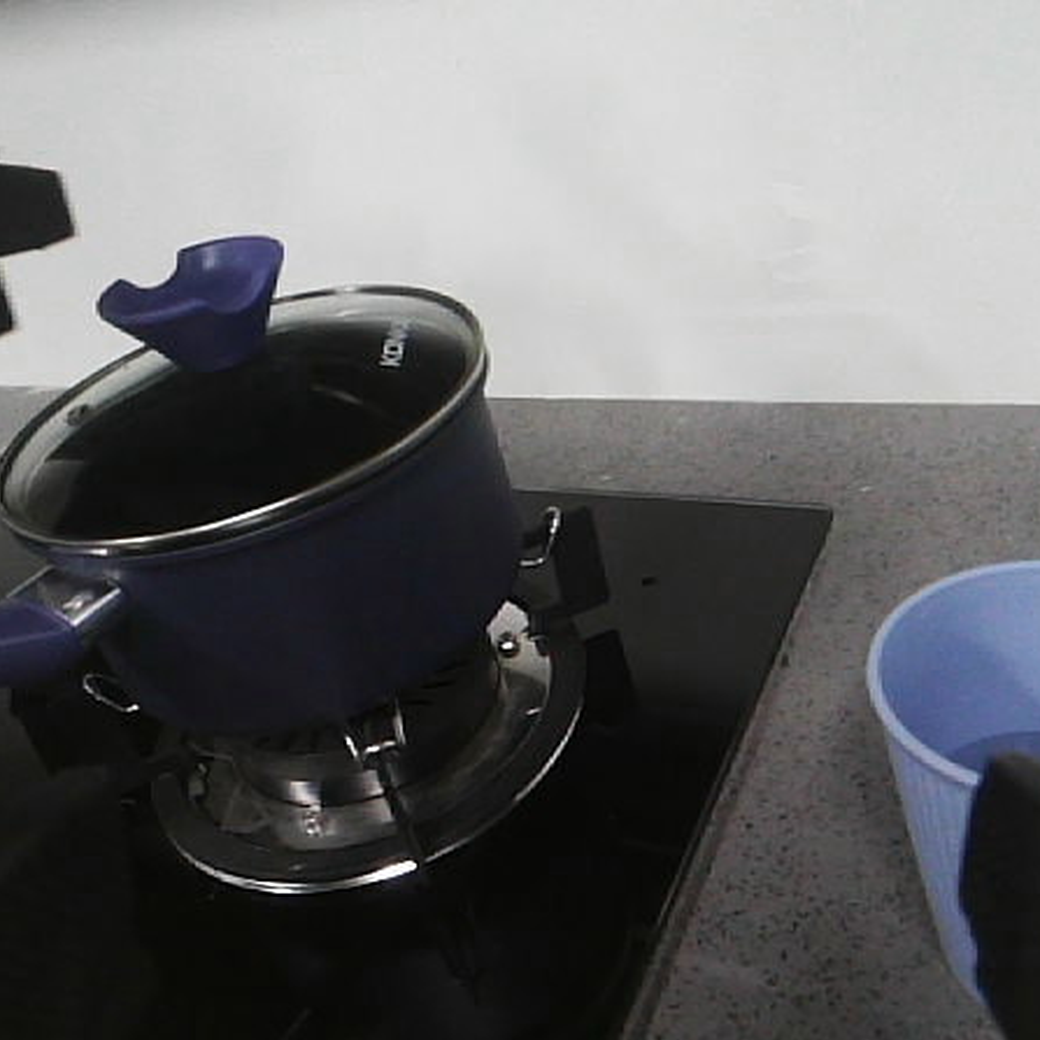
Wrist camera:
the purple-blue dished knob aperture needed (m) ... 0.049
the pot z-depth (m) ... 0.325
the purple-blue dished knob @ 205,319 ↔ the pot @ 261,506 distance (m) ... 0.075
